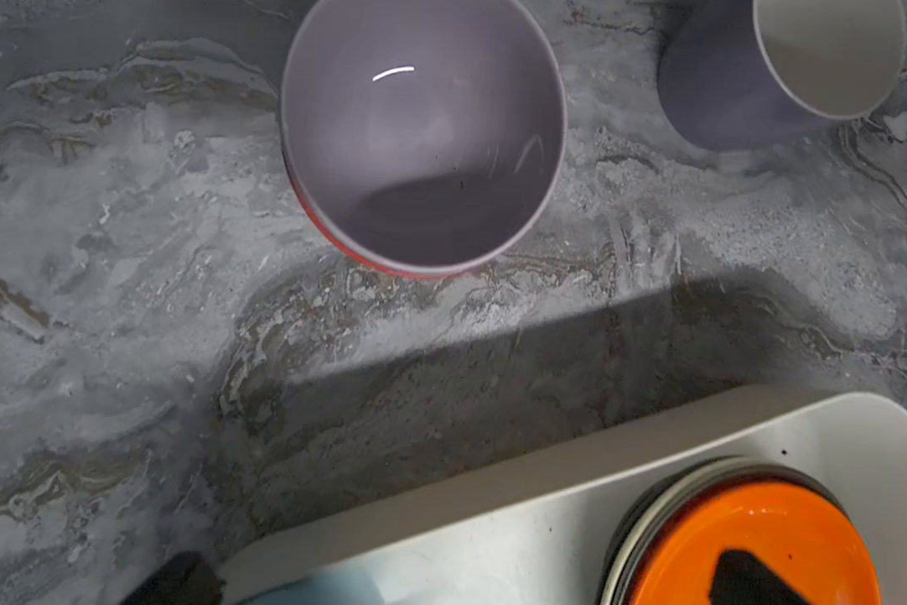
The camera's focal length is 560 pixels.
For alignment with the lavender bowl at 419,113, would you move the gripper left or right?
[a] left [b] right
a
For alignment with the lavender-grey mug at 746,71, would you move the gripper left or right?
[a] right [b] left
a
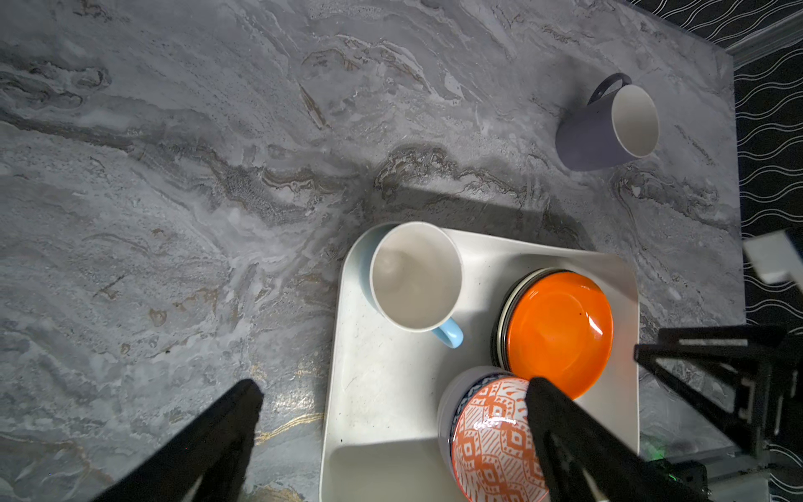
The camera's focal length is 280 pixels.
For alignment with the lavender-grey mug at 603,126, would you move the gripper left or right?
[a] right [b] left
a
